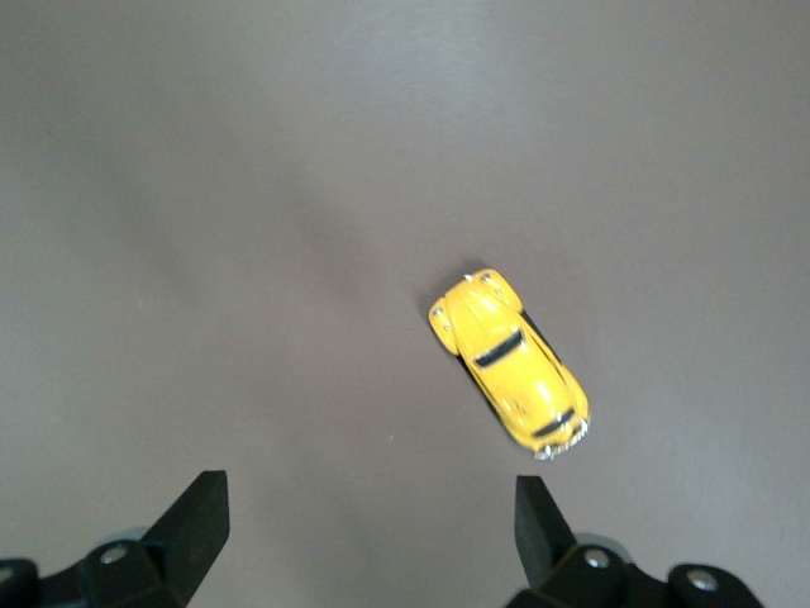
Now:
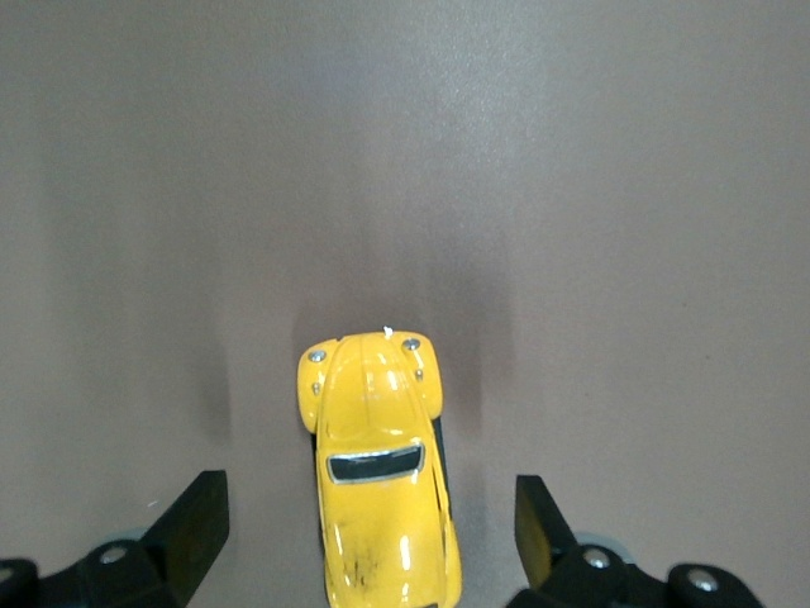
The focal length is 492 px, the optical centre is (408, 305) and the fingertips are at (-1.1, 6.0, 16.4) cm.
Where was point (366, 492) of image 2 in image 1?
[502, 365]
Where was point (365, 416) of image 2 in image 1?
[481, 329]
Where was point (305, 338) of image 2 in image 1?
[425, 305]
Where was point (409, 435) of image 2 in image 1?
[510, 327]
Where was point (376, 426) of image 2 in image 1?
[489, 331]
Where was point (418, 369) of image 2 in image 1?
[496, 289]
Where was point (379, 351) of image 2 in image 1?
[469, 291]
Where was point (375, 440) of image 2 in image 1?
[493, 339]
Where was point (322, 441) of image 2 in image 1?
[465, 354]
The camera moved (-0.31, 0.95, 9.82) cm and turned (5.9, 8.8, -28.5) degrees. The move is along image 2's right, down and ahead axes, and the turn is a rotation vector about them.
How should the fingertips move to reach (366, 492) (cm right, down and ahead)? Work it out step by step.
Match in image 1: (502, 365)
Lens distortion: small
Without the rotation = (502, 365) rotated by (-5.9, -8.8, 28.5) degrees = (377, 434)
Shift in y = 434 − 492 = -58 px
Pixels from centre = 434 − 305 = 129 px
Depth = (focal length × move down − pixels from centre × move ahead) ÷ shift = (492 × 0.95 − 129 × 9.82) ÷ (-58) = (467.4 − 1266.78) ÷ (-58) = -799.38 ÷ (-58) = 13.8 cm
Right of the camera = (x − centre x) × depth ÷ focal length = (366 − 408) × 13.8 ÷ 492 = -1.2 cm
Down from the camera = (y − centre y) × depth ÷ focal length = (492 − 305) × 13.8 ÷ 492 = 5.2 cm
Offset = (right, down, depth) − fingertips = (-1.2, 5.2, 13.8) − (-1.1, 6.0, 16.4) = (-0.1, -0.8, -2.6) cm
Between the fingers? maybe
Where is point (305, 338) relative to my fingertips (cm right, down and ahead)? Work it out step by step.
Match in image 1: (425, 305)
Lens distortion: small
Without the rotation = (425, 305) rotated by (-5.9, -8.8, 28.5) degrees = (337, 344)
Shift in x = 337 − 305 = 32 px
Pixels from centre = 337 − 408 = -71 px
Depth = (focal length × move right − pixels from centre × move ahead) ÷ shift = (492 × (-0.31) − (-71) × 9.82) ÷ 32 = (-152.52 − (-697.22)) ÷ 32 = 544.7 ÷ 32 = 17.0 cm
Right of the camera = (x − centre x) × depth ÷ focal length = (305 − 408) × 17.0 ÷ 492 = -3.6 cm
Down from the camera = (y − centre y) × depth ÷ focal length = (338 − 305) × 17.0 ÷ 492 = 1.1 cm
Offset = (right, down, depth) − fingertips = (-3.6, 1.1, 17.0) − (-1.1, 6.0, 16.4) = (-2.5, -4.9, 0.6) cm
Between the fingers? no
